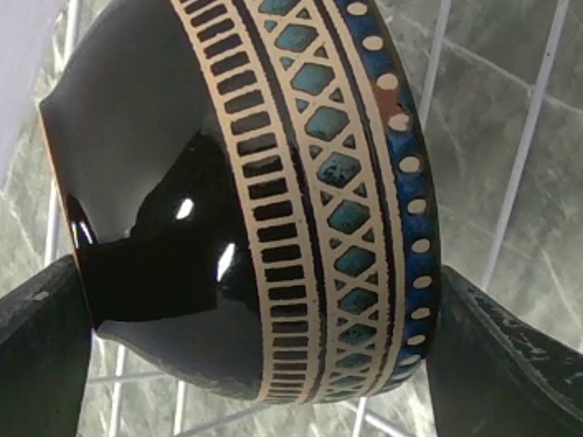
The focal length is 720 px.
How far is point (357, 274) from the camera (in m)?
0.119
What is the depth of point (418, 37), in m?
0.231
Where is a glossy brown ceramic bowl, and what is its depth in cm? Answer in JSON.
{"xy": [293, 124], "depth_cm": 11.5}
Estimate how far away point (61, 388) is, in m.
0.115
